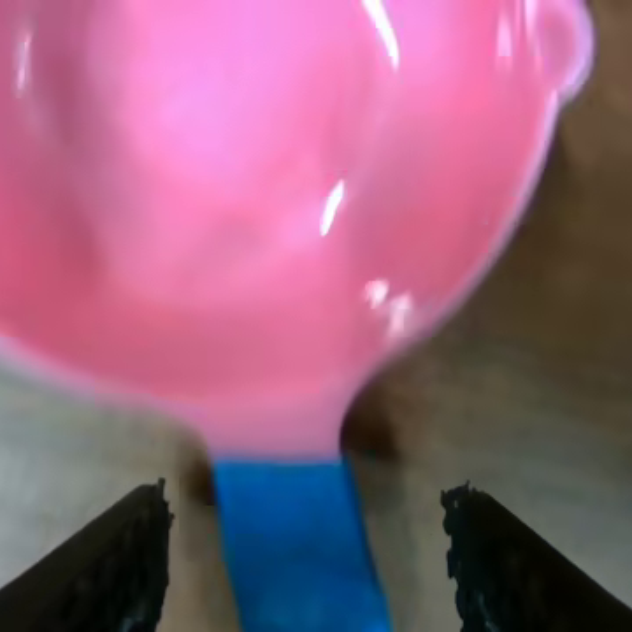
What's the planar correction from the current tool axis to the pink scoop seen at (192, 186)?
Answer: 2.0 cm left; 5.1 cm up.
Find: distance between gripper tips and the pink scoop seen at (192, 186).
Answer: About 5.8 cm.
